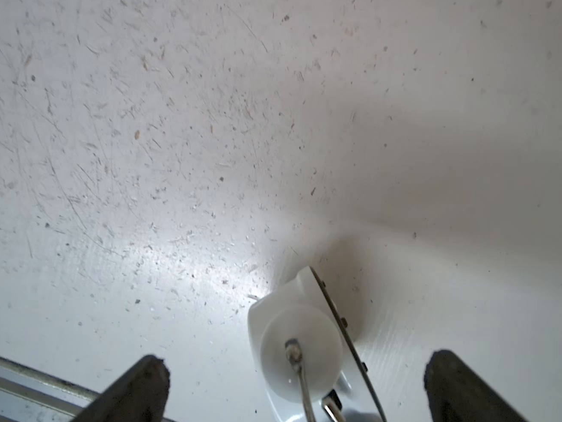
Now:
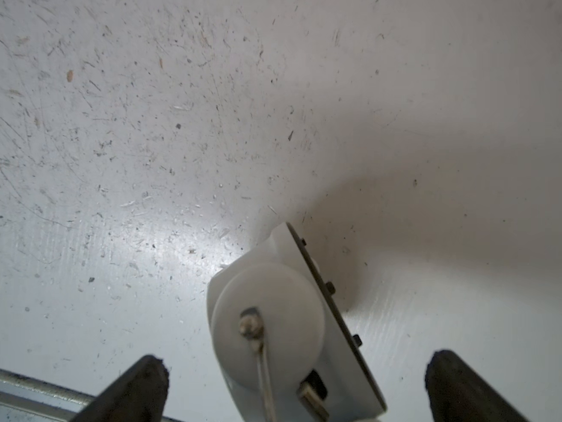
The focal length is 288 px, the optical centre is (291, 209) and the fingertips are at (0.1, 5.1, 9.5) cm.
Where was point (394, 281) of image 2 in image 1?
[395, 318]
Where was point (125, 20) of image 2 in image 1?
[186, 95]
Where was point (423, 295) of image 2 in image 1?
[419, 330]
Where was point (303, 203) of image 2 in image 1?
[321, 247]
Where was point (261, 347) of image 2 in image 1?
[300, 370]
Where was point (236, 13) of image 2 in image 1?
[274, 94]
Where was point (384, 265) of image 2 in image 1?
[387, 303]
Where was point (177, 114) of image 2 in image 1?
[221, 169]
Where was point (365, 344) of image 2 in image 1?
[369, 371]
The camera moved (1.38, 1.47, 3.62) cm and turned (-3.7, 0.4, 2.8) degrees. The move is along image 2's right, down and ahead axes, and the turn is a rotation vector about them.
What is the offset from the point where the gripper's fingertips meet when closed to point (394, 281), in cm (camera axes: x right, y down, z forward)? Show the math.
In image 1: (395, 318)
Lens distortion: small, but non-square pixels can throw off triangulation
Estimated depth: about 18.0 cm
Right of the camera: about 6.5 cm
Down from the camera: about 4.2 cm
Offset = (right, down, depth) - fingertips = (6.5, 4.2, 18.0) - (0.1, 5.1, 9.5) = (6.4, -0.9, 8.5) cm
Would closing now pinch that exact spot? no
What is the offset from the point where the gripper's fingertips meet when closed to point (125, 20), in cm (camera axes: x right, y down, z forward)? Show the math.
In image 1: (186, 95)
Lens distortion: small
Without the rotation = (186, 95) rotated by (3.7, -0.4, -2.8) degrees = (175, 78)
Shift in y = 78 - 20 = 58 px
Pixels from centre = 78 - 209 = -131 px
Depth = (focal length * move down - pixels from centre * move ahead) / shift = (288 * 1.47 - (-131) * 3.62) / 58 = (423.36 - (-474.22)) / 58 = 897.58 / 58 = 15.5 cm
Right of the camera: about -9.0 cm
Down from the camera: about -9.5 cm
Offset = (right, down, depth) - fingertips = (-9.0, -9.5, 15.5) - (0.1, 5.1, 9.5) = (-9.1, -14.6, 6.0) cm
Would closing now pinch that exact spot? no
